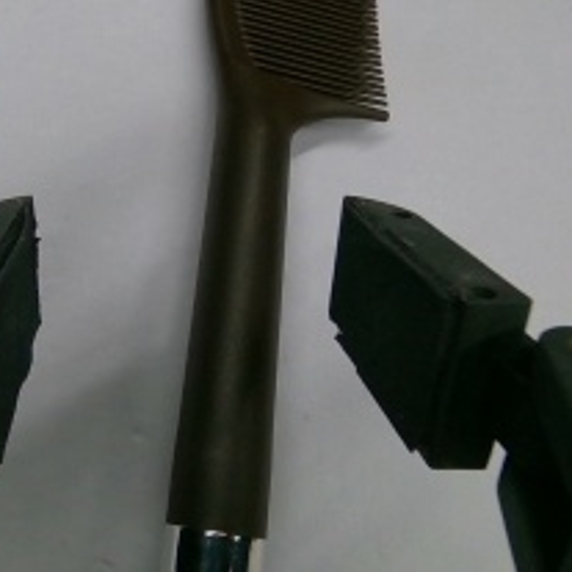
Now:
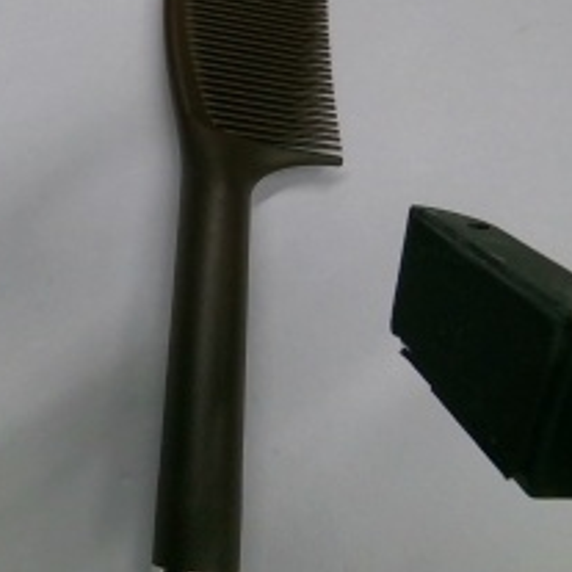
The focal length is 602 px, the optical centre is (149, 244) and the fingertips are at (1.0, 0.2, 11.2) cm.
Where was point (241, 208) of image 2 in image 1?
[282, 151]
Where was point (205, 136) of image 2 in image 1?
[246, 75]
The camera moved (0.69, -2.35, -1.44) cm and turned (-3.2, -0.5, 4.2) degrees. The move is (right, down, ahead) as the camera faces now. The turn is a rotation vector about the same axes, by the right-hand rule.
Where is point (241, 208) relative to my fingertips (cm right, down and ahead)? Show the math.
Same point in image 1: (282, 151)
Lens distortion: small
Corrected for the turn = (282, 151) rotated by (3.2, 0.5, -4.2) degrees = (280, 106)
Disparity in y = 106 − 208 = -102 px
Pixels from centre = 106 − 244 = -138 px
Depth = (focal length × move down − pixels from centre × move ahead) / disparity = (602 × (-2.35) − (-138) × (-1.44)) / (-102) = (-1414.7 − 198.72) / (-102) = -1613.42 / (-102) = 15.8 cm
Right of the camera = (x − centre x) × depth / focal length = (241 − 149) × 15.8 / 602 = 2.4 cm
Down from the camera = (y − centre y) × depth / focal length = (208 − 244) × 15.8 / 602 = -0.9 cm
From the fingertips = (right, down, depth) − fingertips = (2.4, -0.9, 15.8) − (1.0, 0.2, 11.2) = (1.4, -1.1, 4.6) cm
Would closing now pinch that exact spot? no
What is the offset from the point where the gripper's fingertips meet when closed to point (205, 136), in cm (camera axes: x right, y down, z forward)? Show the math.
Same point in image 1: (246, 75)
Lens distortion: small
Corrected for the turn = (246, 75) rotated by (3.2, 0.5, -4.2) degrees = (239, 31)
Disparity in y = 31 − 136 = -105 px
Pixels from centre = 31 − 244 = -213 px
Depth = (focal length × move down − pixels from centre × move ahead) / disparity = (602 × (-2.35) − (-213) × (-1.44)) / (-105) = (-1414.7 − 306.72) / (-105) = -1721.42 / (-105) = 16.4 cm
Right of the camera = (x − centre x) × depth / focal length = (205 − 149) × 16.4 / 602 = 1.5 cm
Down from the camera = (y − centre y) × depth / focal length = (136 − 244) × 16.4 / 602 = -2.9 cm
From the fingertips = (right, down, depth) − fingertips = (1.5, -2.9, 16.4) − (1.0, 0.2, 11.2) = (0.5, -3.1, 5.2) cm
Would closing now pinch that exact spot? no
